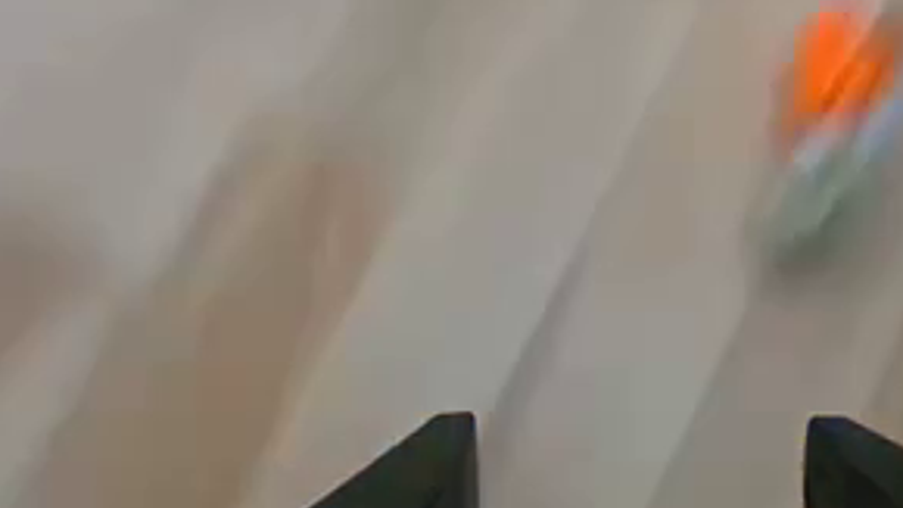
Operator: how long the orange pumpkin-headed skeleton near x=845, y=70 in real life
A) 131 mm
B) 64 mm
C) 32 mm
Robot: B
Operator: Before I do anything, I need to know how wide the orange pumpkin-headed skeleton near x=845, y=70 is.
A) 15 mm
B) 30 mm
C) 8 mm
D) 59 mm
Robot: B
